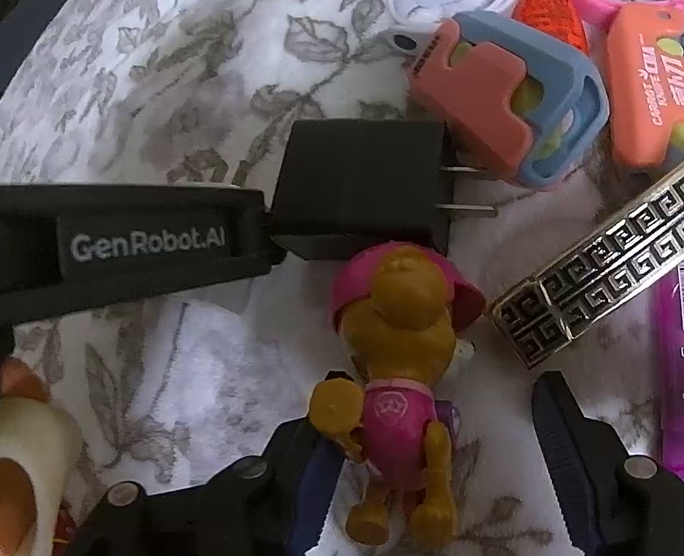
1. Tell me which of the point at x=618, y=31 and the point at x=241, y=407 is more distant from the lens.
point at x=241, y=407
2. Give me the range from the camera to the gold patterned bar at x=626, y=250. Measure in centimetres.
9.0
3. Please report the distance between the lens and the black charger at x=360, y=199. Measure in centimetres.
12.2
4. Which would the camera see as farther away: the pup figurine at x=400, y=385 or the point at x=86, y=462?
point at x=86, y=462
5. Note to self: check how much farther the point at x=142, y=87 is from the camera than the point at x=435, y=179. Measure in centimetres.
13.2
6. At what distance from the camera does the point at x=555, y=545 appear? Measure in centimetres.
9.8
